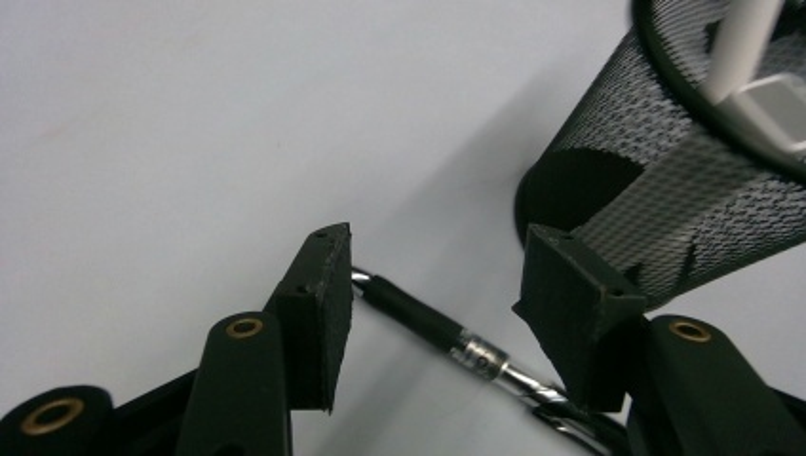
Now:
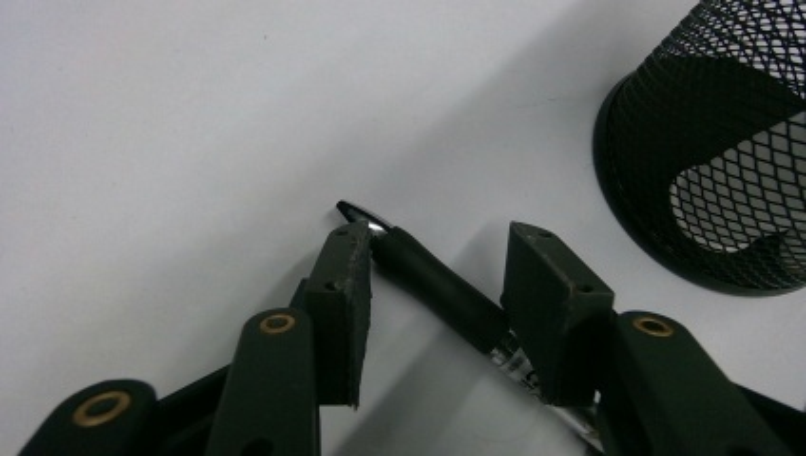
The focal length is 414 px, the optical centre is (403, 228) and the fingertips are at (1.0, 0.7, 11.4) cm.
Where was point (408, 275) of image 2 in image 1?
[386, 305]
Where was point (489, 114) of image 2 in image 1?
[439, 194]
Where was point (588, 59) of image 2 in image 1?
[508, 152]
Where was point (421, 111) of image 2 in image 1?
[390, 193]
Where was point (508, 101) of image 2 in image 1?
[452, 184]
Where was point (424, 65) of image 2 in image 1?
[392, 160]
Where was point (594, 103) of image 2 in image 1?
[513, 183]
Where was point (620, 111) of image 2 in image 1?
[529, 189]
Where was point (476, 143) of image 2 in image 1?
[430, 214]
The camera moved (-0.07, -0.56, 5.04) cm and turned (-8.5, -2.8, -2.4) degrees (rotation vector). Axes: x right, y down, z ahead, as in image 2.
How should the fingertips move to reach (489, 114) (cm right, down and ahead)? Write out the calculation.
Same point in image 1: (439, 194)
Lens distortion: small
Corrected for the turn = (439, 194) rotated by (8.5, 2.8, 2.4) degrees = (463, 133)
Shift in x = 463 − 489 = -26 px
Pixels from centre = 463 − 403 = 60 px
Depth = (focal length × move right − pixels from centre × move ahead) / shift = (414 × (-0.07) − 60 × 5.04) / (-26) = (-28.98 − 302.4) / (-26) = -331.38 / (-26) = 12.7 cm
Right of the camera = (x − centre x) × depth / focal length = (489 − 403) × 12.7 / 414 = 2.6 cm
Down from the camera = (y − centre y) × depth / focal length = (114 − 228) × 12.7 / 414 = -3.5 cm
Offset = (right, down, depth) − fingertips = (2.6, -3.5, 12.7) − (1.0, 0.7, 11.4) = (1.6, -4.2, 1.3) cm
Would the fingertips close on that exact spot? no
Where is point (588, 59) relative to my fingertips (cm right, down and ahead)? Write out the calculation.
Same point in image 1: (508, 152)
Lens distortion: small
Corrected for the turn = (508, 152) rotated by (8.5, 2.8, 2.4) degrees = (539, 90)
Shift in x = 539 − 588 = -49 px
Pixels from centre = 539 − 403 = 136 px
Depth = (focal length × move right − pixels from centre × move ahead) / shift = (414 × (-0.07) − 136 × 5.04) / (-49) = (-28.98 − 685.44) / (-49) = -714.42 / (-49) = 14.6 cm
Right of the camera = (x − centre x) × depth / focal length = (588 − 403) × 14.6 / 414 = 6.5 cm
Down from the camera = (y − centre y) × depth / focal length = (59 − 228) × 14.6 / 414 = -6.0 cm
Offset = (right, down, depth) − fingertips = (6.5, -6.0, 14.6) − (1.0, 0.7, 11.4) = (5.5, -6.7, 3.2) cm
Would the fingertips close on that exact spot? no
